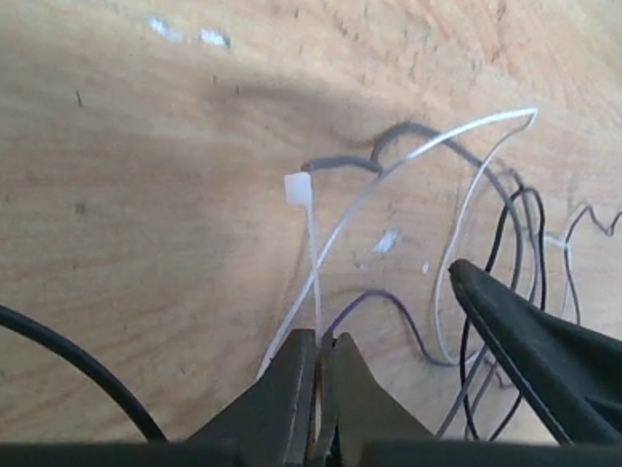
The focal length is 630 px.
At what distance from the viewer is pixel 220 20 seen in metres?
0.161

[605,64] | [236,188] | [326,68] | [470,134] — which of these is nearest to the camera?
[236,188]

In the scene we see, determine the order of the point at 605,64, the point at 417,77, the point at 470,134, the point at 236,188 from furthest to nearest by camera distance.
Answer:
the point at 605,64 > the point at 470,134 > the point at 417,77 > the point at 236,188

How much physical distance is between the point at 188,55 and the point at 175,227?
0.041 meters

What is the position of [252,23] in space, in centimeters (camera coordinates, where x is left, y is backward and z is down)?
(1.5, -17.0, -5.5)

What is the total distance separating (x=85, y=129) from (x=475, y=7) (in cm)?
19.3

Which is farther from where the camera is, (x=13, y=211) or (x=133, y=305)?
(x=133, y=305)

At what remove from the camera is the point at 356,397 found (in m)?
0.097

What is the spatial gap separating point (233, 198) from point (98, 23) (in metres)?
0.055

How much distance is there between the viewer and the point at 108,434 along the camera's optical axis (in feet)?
0.483

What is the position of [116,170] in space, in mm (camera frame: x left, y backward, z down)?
(44, -142, -14)

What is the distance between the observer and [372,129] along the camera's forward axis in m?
0.220

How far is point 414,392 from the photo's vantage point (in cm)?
26.9

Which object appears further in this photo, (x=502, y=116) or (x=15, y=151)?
(x=502, y=116)

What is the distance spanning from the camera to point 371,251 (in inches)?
9.00

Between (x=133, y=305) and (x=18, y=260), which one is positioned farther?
(x=133, y=305)

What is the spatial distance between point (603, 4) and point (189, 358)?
0.373m

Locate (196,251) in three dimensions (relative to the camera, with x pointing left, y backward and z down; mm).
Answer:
(30, -163, 5)

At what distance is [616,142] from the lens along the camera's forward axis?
476mm

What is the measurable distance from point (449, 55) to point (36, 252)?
185 millimetres

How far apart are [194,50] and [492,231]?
0.204m

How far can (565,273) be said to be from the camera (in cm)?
42.0

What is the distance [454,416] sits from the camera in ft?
1.008
